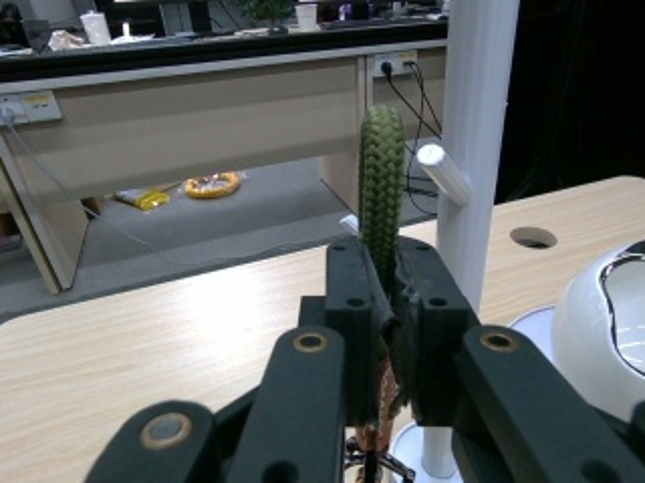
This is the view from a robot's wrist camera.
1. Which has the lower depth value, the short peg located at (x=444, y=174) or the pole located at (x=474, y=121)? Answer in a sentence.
The short peg is closer.
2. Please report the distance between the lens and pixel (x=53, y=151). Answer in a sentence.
It's 1.37 m away.
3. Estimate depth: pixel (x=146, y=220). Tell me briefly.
Roughly 2.08 m from the viewpoint.
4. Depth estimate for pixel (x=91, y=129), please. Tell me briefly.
Somewhere near 1.38 m.
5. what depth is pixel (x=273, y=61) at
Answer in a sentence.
I'd say 1.29 m.
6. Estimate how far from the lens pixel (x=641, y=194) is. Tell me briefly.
0.56 m from the camera.
